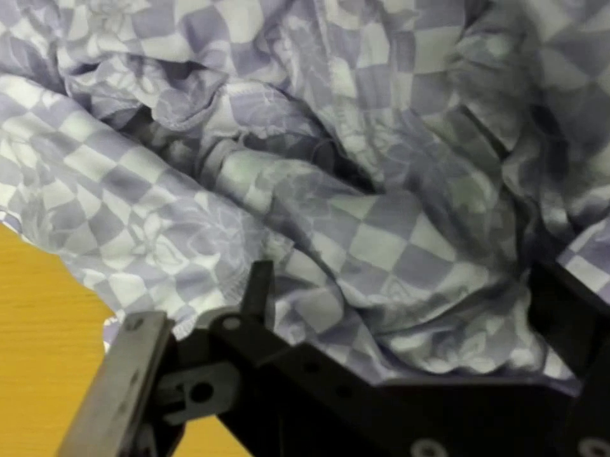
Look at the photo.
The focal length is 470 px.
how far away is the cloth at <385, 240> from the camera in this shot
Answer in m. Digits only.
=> 0.144
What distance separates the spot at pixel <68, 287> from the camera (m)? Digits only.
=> 0.269
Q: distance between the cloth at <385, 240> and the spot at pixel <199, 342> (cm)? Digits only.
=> 6.3
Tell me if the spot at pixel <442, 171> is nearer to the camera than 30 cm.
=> yes
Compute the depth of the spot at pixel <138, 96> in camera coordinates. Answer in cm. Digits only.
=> 17.5
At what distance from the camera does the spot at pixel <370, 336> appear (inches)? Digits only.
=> 5.9
